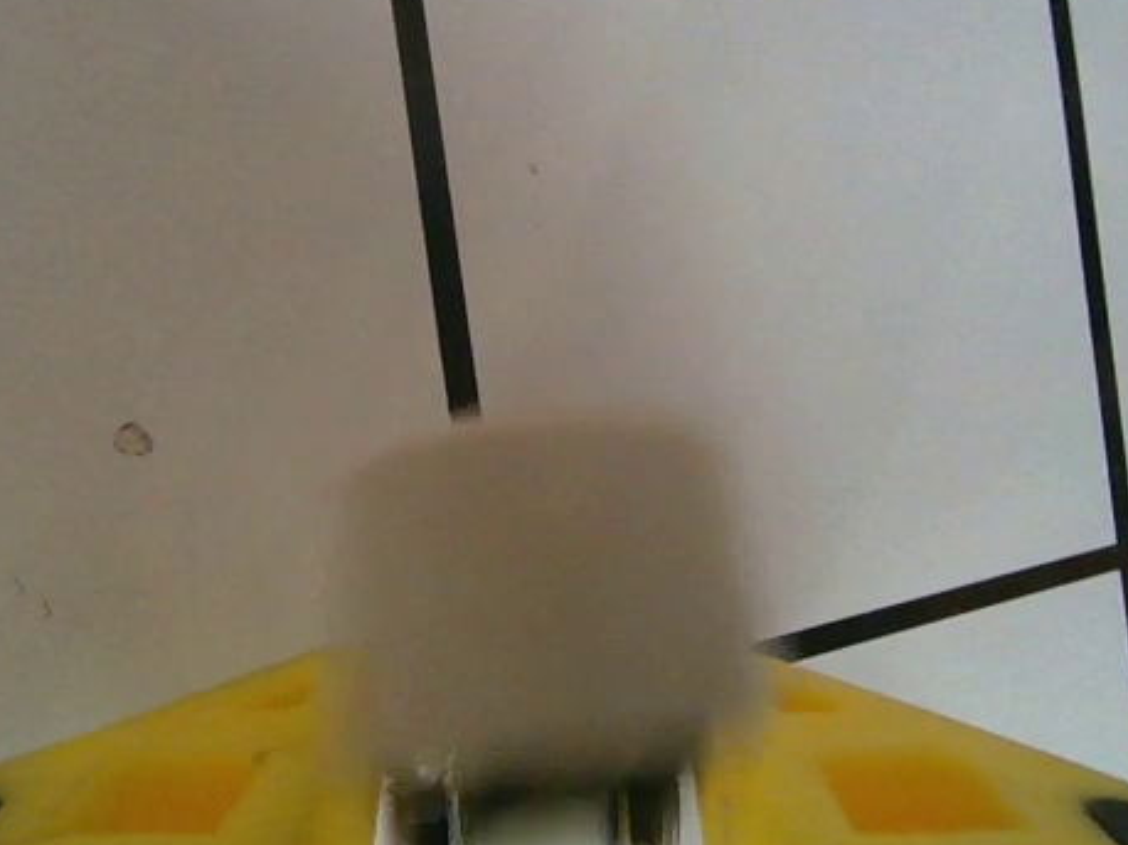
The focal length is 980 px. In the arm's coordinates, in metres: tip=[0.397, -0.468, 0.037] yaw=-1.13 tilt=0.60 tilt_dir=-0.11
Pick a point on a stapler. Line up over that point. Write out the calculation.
Stapler: at (540, 597)
Where the gripper would land: (536, 697)
Gap right in the image ≈ -0.011 m
Gap up in the image ≈ 0.017 m
Image right, in the arm's axes = (cos(yaw), sin(yaw)) = (cos(-1.13), sin(-1.13)) = (0.427, -0.904)
Image up, in the arm's axes = (-sin(yaw), cos(yaw)) = (0.904, 0.427)
Move = gap right × image right + gap up × image up = -0.011 × (0.427, -0.904) + 0.017 × (0.904, 0.427) = (0.011, 0.017) m
Goal = tip + move = (0.397, -0.468) + (0.011, 0.017) = (0.408, -0.451) m
Length of the move = √(0.011² + 0.017²) = 0.02025 m
Already lined up (within 0.02 m)? 0.02025 ≥ 0.02, so no
